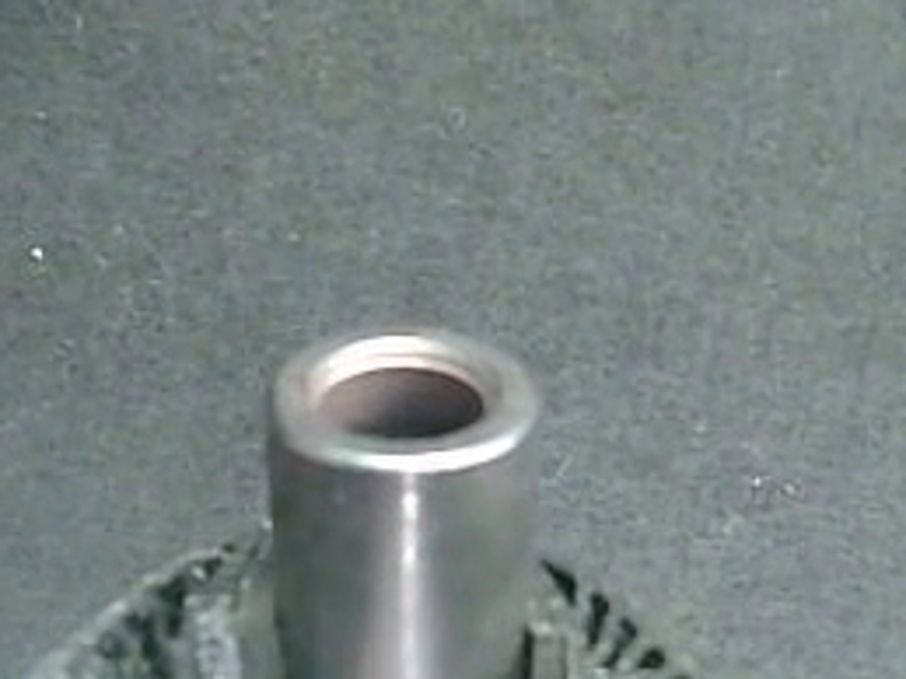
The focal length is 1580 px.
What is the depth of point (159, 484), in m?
0.225
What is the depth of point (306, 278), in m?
0.227
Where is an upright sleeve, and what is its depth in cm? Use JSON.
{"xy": [411, 523], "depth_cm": 11.3}
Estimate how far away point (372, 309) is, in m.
0.229
